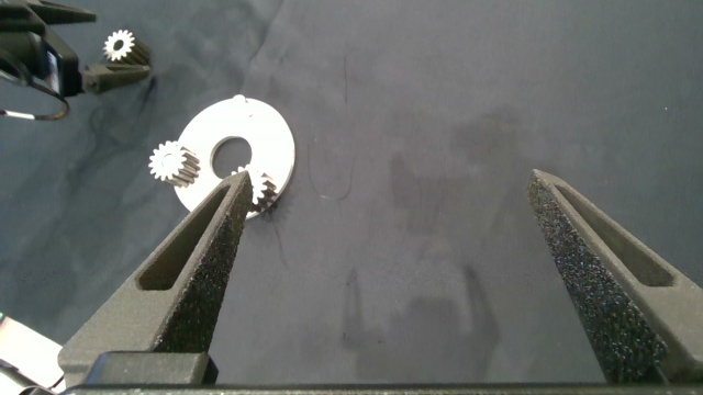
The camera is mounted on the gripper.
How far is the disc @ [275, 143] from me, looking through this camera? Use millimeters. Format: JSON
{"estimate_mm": 374}

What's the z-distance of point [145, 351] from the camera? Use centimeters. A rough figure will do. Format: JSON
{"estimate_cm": 6}

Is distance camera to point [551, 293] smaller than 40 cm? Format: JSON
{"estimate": true}

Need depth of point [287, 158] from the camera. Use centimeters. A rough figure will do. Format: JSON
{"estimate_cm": 37}

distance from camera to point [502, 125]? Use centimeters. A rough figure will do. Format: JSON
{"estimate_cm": 34}

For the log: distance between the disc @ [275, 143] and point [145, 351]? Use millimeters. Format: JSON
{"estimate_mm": 324}

